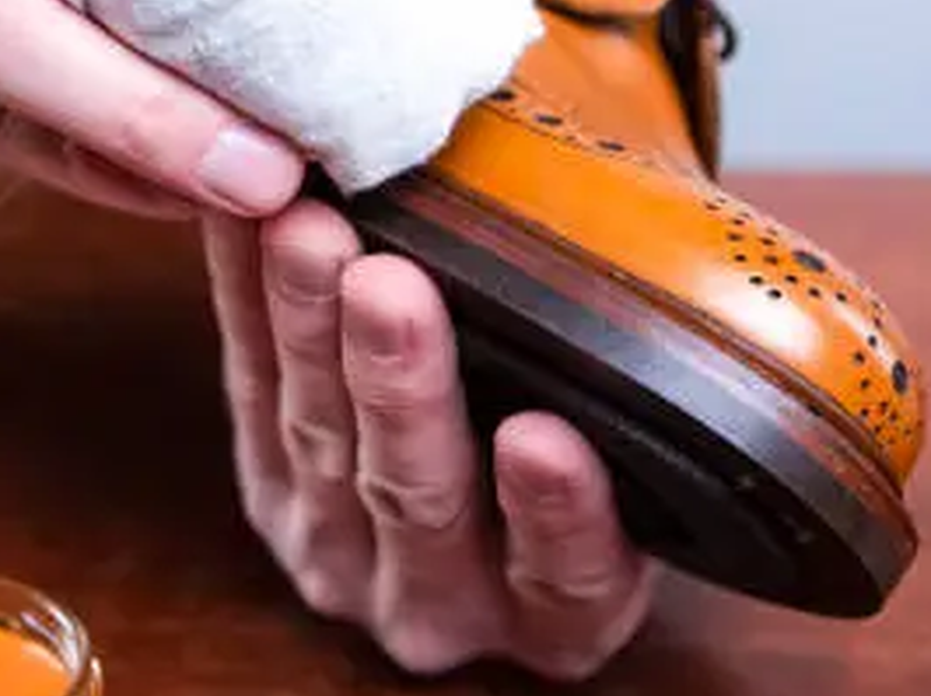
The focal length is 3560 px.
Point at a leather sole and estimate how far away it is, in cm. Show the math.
Location: (659, 410)
Edges: (372, 194), (890, 585)
Size in the image = √((890 − 372)² + (585 − 194)²) = 649 px
Real size ≈ 12.7 cm
Depth = focal length × real size ÷ size in the image = 3560 × 12.7 ÷ 649 = 69.7 cm
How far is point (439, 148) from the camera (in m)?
0.710
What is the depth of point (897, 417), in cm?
70.3
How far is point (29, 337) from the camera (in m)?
0.900
